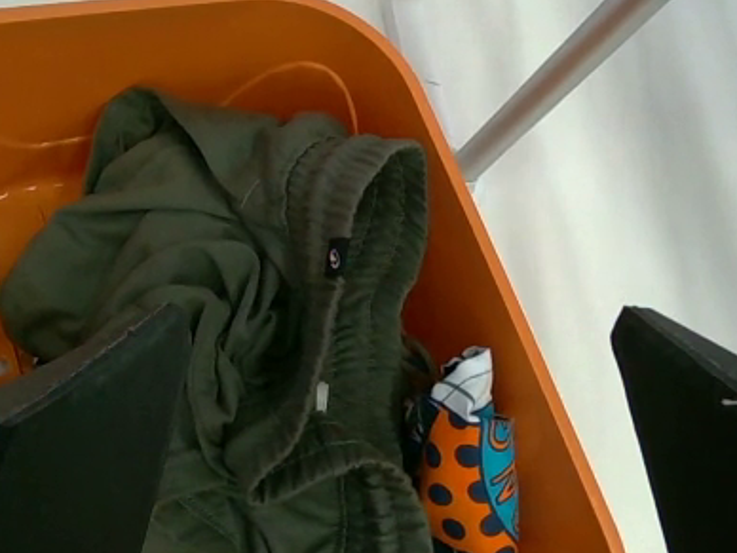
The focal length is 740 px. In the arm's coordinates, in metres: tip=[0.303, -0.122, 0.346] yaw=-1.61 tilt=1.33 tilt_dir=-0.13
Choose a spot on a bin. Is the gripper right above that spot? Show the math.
Bin: pixel (546, 396)
Spot straight below the gripper: (246, 463)
Gap right in the image ≈ 0.132 m
Gap up in the image ≈ 0.035 m
Image right, in the arm's axes = (cos(yaw), sin(yaw)) = (cos(-1.61), sin(-1.61)) = (-0.039, -0.999)
Image up, in the arm's axes = (-sin(yaw), cos(yaw)) = (0.999, -0.039)
Move = gap right · image right + gap up · image up = 0.132 · (-0.039, -0.999) + 0.035 · (0.999, -0.039) = (0.030, -0.133) m
Target = tip + move = (0.303, -0.122) + (0.030, -0.133) = (0.333, -0.255) m
Distance to move = √(0.030² + (-0.133)²) = 0.136 m
Lined up (within 0.02 m)? 0.136 ≥ 0.02, so no
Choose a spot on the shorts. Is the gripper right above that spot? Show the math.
Shorts: pixel (261, 396)
Spot straight below the gripper: (246, 463)
Gap right in the image ≈ 0.006 m
Gap up in the image ≈ 0.032 m
Image right, in the arm's axes = (cos(yaw), sin(yaw)) = (cos(-1.61), sin(-1.61)) = (-0.039, -0.999)
Image up, in the arm's axes = (-sin(yaw), cos(yaw)) = (0.999, -0.039)
Move = gap right · image right + gap up · image up = 0.006 · (-0.039, -0.999) + 0.032 · (0.999, -0.039) = (0.032, -0.007) m
Target = tip + move = (0.303, -0.122) + (0.032, -0.007) = (0.335, -0.129) m
Distance to move = √(0.032² + (-0.007)²) = 0.033 m
Lined up (within 0.02 m)? 0.033 ≥ 0.02, so no
